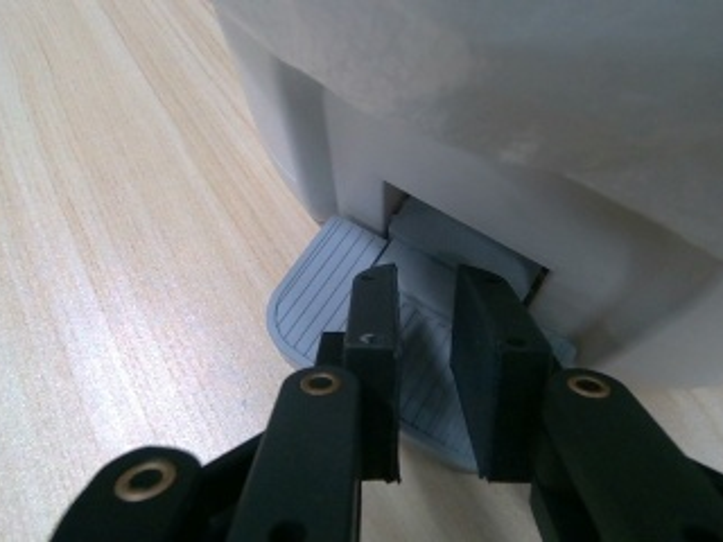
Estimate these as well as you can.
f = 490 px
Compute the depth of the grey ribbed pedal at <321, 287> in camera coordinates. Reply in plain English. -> It's about 10.0 centimeters away.
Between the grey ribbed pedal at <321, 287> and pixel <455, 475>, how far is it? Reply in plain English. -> They're about 5.1 centimeters apart.
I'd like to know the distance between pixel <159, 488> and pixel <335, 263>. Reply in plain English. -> Close to 5.7 centimeters.
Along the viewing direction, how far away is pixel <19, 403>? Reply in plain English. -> Depth: 11.8 centimeters.
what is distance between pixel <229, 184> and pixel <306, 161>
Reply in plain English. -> Looks like 6.1 centimeters.
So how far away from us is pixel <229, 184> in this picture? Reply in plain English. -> Maybe 14.6 centimeters.
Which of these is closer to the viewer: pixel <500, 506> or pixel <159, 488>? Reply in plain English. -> Pixel <159, 488> is closest.
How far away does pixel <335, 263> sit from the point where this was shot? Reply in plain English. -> I'd say 10.2 centimeters.
